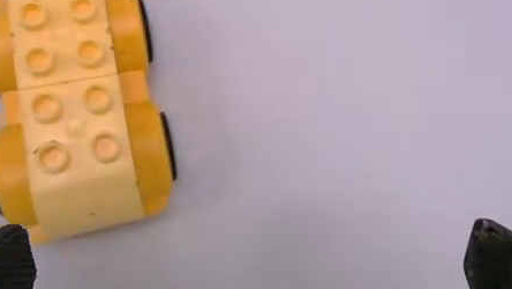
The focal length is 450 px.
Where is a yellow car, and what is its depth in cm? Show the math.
Position in the image: (77, 105)
Opposite edges: (0, 117), (148, 89)
Span in the image = sqrt((148 - 0)**2 + (117 - 89)**2) = 151 px
Real span ~ 5.0 cm
Distance from the camera = focal length * real span / span in the image = 450 * 5.0 / 151 = 14.9 cm
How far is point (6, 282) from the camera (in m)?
0.09
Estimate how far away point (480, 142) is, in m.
0.21
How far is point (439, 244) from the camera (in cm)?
19.7
